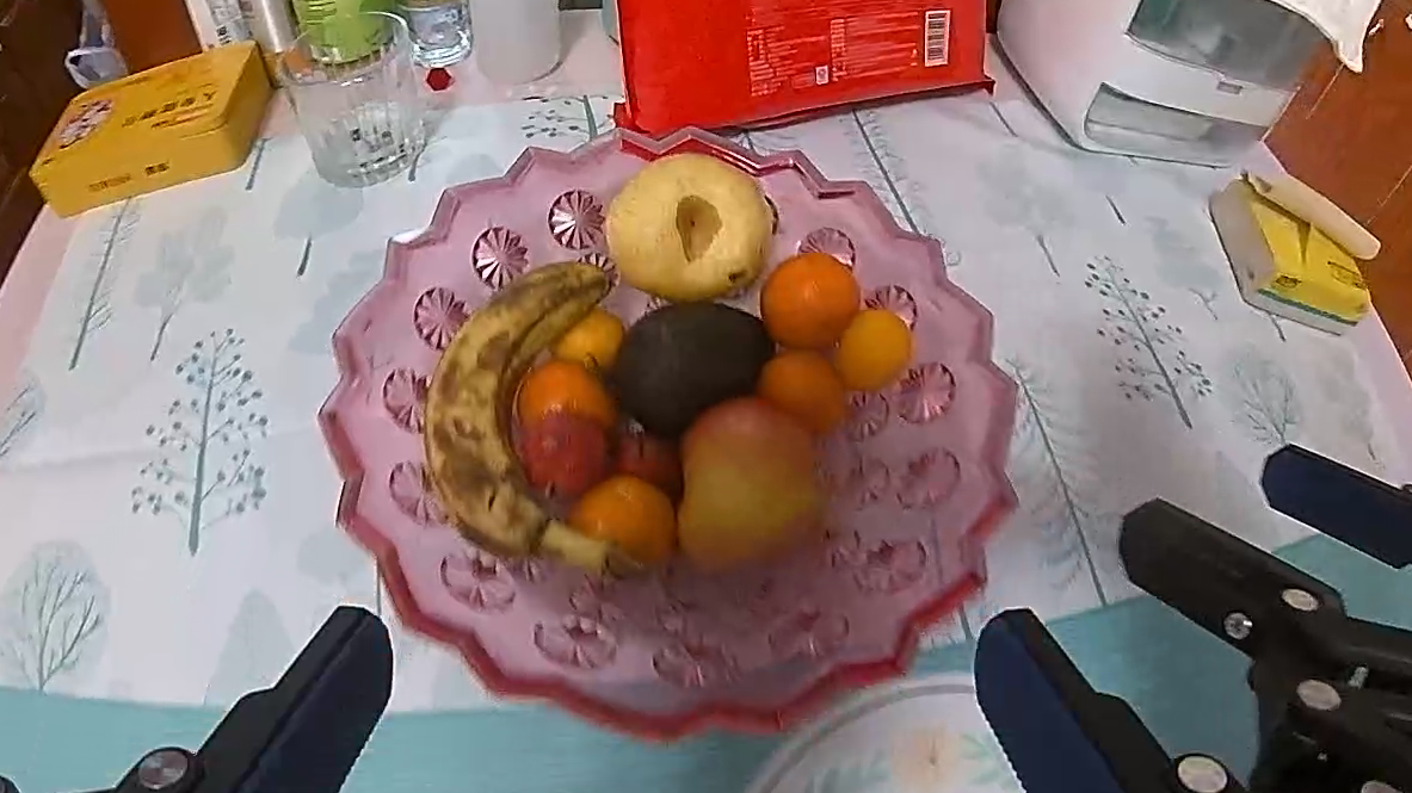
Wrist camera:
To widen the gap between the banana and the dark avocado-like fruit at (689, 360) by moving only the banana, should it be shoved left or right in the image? left
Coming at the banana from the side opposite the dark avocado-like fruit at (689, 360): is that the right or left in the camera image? left
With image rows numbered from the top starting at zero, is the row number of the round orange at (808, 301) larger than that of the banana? no
